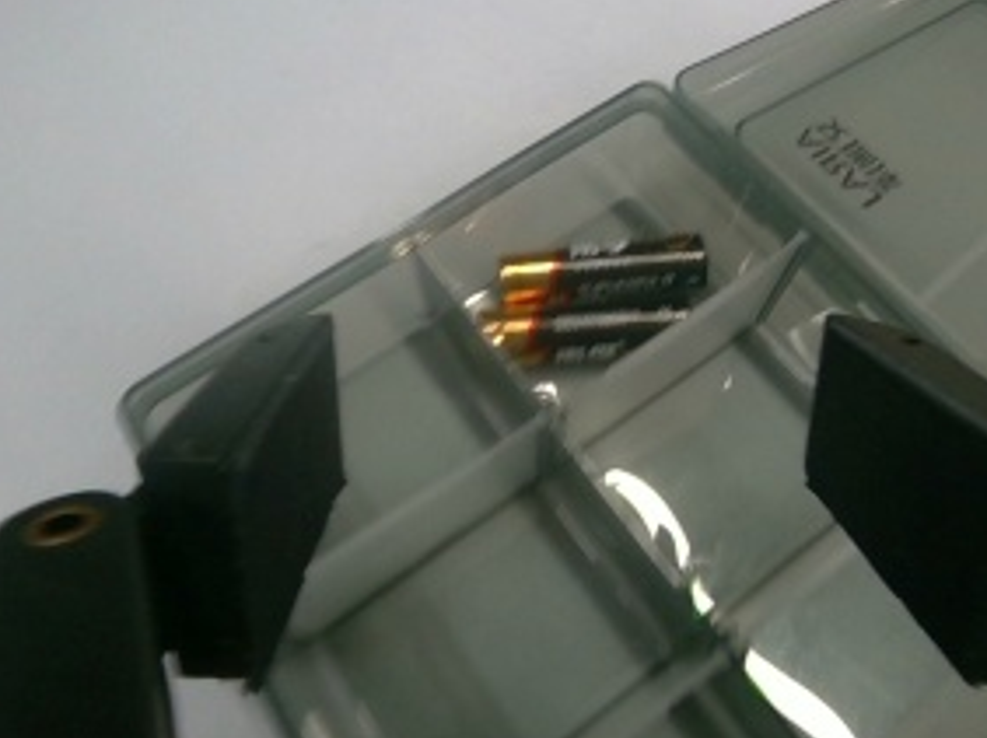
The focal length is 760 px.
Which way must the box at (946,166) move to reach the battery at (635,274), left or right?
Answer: left
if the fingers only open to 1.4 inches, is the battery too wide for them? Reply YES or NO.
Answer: NO
